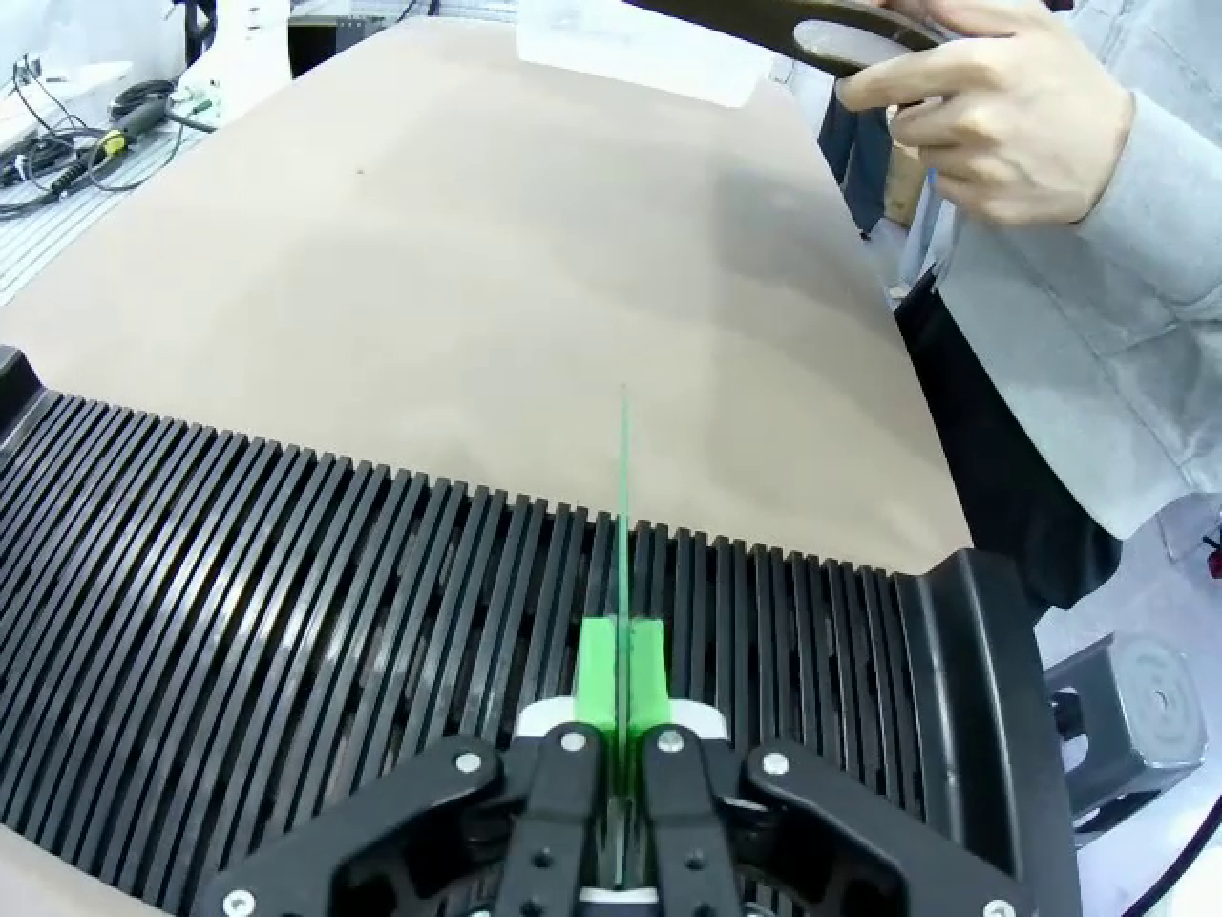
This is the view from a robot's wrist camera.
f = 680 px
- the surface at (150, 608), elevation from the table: 2.0 centimetres.
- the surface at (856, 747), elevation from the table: 2.3 centimetres.
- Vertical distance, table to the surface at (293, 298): 0.0 centimetres.
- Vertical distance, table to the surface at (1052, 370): 4.8 centimetres.
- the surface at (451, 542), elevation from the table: 1.7 centimetres.
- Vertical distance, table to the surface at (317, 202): 0.0 centimetres.
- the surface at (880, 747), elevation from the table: 2.2 centimetres.
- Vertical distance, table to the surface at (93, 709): 2.2 centimetres.
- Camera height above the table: 22.4 centimetres.
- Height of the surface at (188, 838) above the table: 2.1 centimetres.
